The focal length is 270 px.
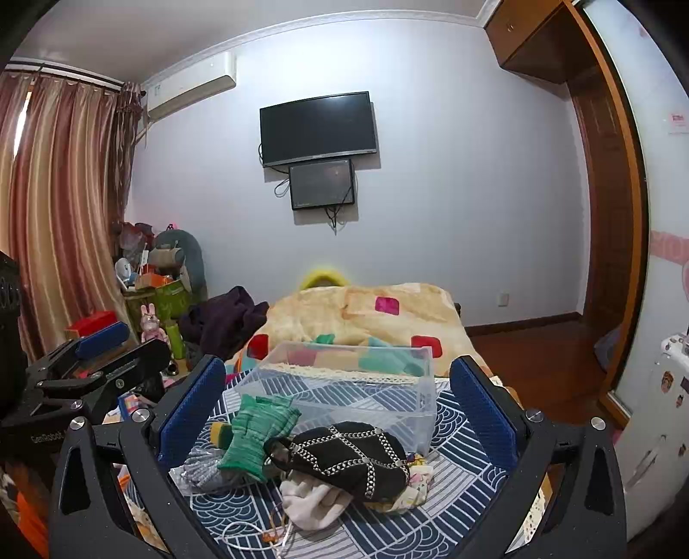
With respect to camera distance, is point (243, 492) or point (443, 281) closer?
point (243, 492)

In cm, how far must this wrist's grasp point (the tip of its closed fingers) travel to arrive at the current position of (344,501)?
17.6

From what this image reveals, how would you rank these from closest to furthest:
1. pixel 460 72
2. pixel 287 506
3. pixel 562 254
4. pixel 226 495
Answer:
pixel 287 506 < pixel 226 495 < pixel 460 72 < pixel 562 254

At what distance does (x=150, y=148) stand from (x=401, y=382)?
2.481 m

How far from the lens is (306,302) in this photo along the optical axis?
0.981 metres

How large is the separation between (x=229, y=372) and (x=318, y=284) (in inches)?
42.28

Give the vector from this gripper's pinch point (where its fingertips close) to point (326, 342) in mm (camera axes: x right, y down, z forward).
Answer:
(-31, 125, 629)

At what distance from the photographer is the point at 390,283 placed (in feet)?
5.661

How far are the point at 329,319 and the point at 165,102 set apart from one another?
2135mm

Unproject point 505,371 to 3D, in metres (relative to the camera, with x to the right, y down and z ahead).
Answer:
(0.998, 0.507, 1.285)

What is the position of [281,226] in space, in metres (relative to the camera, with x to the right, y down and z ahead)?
(-0.363, -0.392, 1.700)

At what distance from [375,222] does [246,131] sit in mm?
1105

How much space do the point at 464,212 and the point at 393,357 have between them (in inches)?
57.84

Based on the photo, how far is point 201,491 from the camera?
211mm

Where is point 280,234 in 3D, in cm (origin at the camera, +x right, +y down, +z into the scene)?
(-37.0, -34.3, 171.4)

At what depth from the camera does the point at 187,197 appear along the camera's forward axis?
5.605ft

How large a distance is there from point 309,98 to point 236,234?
1.054 m

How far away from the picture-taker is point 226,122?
1.540 metres

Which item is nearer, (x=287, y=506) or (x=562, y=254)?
(x=287, y=506)

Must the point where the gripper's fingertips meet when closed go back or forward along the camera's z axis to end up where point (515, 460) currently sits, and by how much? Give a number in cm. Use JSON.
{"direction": "back", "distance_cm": 7.5}

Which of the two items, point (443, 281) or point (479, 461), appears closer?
point (479, 461)

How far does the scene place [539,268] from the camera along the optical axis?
5.122 ft

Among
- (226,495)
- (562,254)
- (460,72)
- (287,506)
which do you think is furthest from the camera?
(562,254)

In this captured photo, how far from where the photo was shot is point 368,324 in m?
0.797

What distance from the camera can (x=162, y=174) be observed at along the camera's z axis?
5.508 ft

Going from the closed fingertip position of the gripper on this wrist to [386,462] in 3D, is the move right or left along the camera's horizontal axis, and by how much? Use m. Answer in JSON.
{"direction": "right", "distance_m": 0.049}

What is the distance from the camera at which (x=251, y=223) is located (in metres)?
1.717
